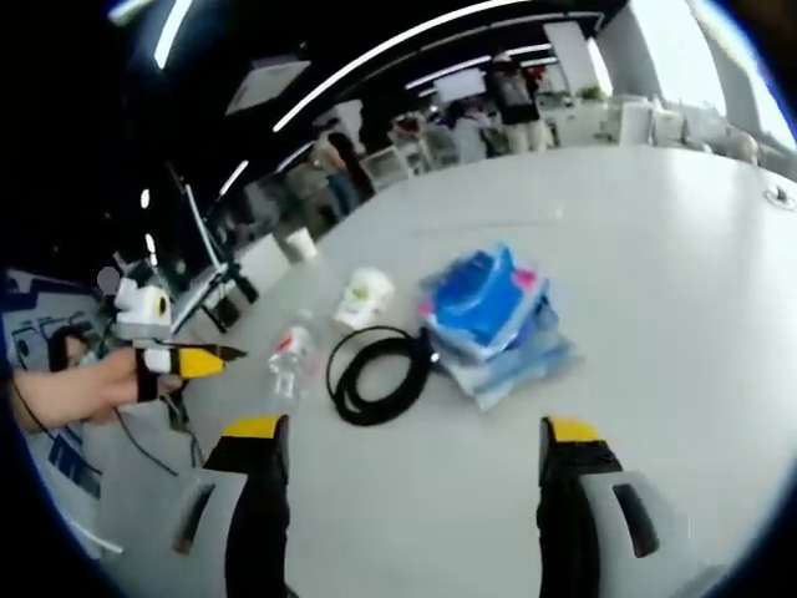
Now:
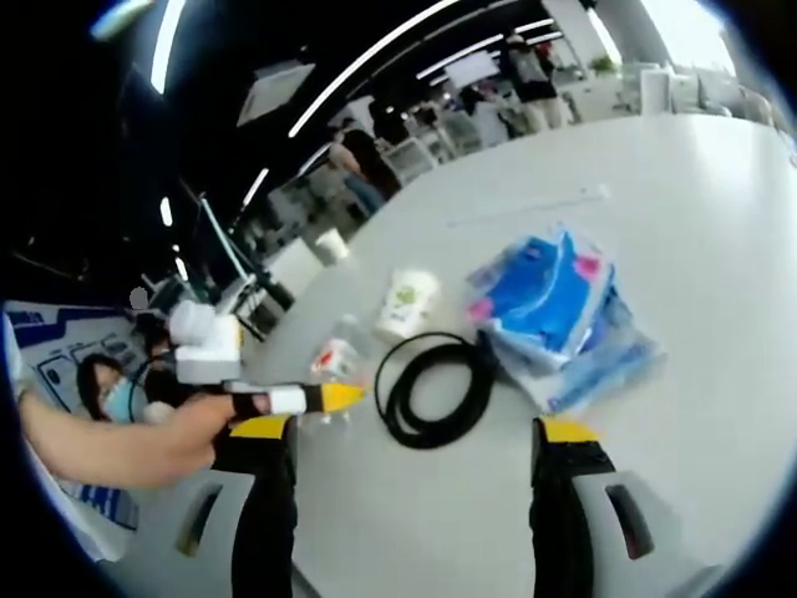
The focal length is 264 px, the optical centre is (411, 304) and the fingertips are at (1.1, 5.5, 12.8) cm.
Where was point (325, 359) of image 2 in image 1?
[284, 344]
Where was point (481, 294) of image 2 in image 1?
[428, 296]
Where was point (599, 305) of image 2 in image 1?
[530, 311]
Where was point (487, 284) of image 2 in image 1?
[434, 287]
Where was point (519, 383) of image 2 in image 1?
[451, 371]
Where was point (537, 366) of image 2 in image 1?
[466, 358]
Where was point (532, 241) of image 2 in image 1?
[478, 253]
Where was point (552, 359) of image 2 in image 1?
[479, 352]
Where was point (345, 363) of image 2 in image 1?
[304, 347]
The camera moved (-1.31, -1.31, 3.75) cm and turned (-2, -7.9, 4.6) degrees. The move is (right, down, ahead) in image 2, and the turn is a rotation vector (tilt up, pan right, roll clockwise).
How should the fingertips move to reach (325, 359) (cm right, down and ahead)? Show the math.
Same point in image 1: (284, 344)
Lens distortion: too large to triangulate
Depth by eye ≈ 28.6 cm
Right of the camera ≈ -9.8 cm
Down from the camera ≈ 6.3 cm
From the fingertips = (right, down, depth) − fingertips = (-9.8, 6.3, 28.6) − (1.1, 5.5, 12.8) = (-10.9, 0.8, 15.8) cm
Between the fingers? no
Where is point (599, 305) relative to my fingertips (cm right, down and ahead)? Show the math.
Same point in image 1: (530, 311)
Lens distortion: too large to triangulate
Depth by eye ≈ 18.6 cm
Right of the camera ≈ 16.2 cm
Down from the camera ≈ 0.1 cm
From the fingertips = (right, down, depth) − fingertips = (16.2, 0.1, 18.6) − (1.1, 5.5, 12.8) = (15.1, -5.4, 5.8) cm
Between the fingers? no
